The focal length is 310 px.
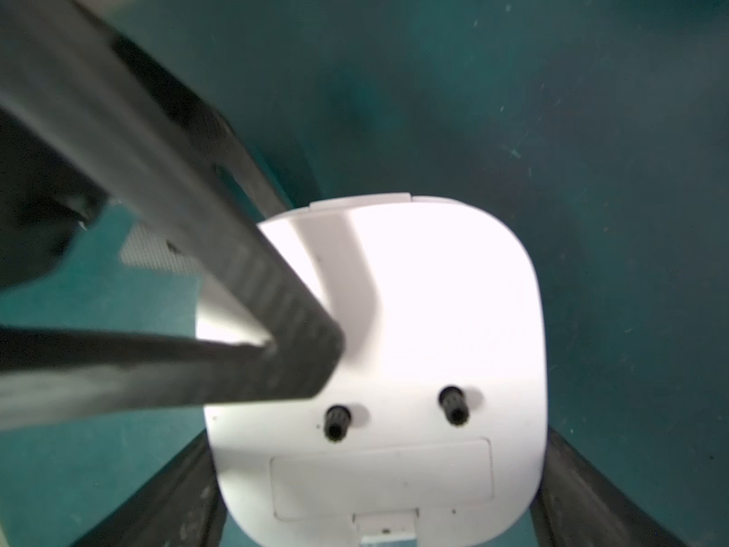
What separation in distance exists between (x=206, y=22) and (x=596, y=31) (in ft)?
0.630

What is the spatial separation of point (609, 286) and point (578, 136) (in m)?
0.064

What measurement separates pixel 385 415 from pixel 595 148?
0.473 ft

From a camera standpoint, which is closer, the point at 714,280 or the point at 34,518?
the point at 714,280

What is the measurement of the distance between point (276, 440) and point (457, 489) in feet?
0.158

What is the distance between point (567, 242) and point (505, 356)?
0.091 meters

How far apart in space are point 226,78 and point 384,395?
6.58 inches

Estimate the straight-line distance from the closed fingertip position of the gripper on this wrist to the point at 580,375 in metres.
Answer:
0.105

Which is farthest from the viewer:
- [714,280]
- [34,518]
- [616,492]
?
[34,518]

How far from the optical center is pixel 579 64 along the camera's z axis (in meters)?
0.138

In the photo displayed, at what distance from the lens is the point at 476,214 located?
73 millimetres

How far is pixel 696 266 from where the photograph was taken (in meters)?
0.132

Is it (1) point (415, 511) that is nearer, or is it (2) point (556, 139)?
(1) point (415, 511)

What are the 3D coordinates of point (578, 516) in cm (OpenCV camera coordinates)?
(5.0, 5.3, 7.2)

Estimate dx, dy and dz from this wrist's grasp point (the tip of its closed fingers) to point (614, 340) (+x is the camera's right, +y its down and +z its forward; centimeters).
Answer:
(11.0, -2.1, 4.0)

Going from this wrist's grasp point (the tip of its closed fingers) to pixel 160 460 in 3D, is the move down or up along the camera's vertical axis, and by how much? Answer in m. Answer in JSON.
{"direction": "down", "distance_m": 0.043}

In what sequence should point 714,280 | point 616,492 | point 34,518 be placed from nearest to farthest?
point 616,492 → point 714,280 → point 34,518

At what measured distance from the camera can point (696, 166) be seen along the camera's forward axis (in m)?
0.132

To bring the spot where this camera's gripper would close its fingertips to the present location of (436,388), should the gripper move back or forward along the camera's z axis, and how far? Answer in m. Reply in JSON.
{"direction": "back", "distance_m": 0.019}

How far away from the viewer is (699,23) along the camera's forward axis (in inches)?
5.18

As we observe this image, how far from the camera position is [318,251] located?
0.241ft

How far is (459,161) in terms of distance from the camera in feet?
0.474

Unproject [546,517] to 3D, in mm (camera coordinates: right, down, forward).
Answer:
(50, 63, 85)

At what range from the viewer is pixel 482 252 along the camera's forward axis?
0.073m

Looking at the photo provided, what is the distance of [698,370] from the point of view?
5.21 inches

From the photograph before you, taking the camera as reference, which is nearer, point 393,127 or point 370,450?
point 370,450

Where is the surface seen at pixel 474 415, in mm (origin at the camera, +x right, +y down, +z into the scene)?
(28, 33, 78)
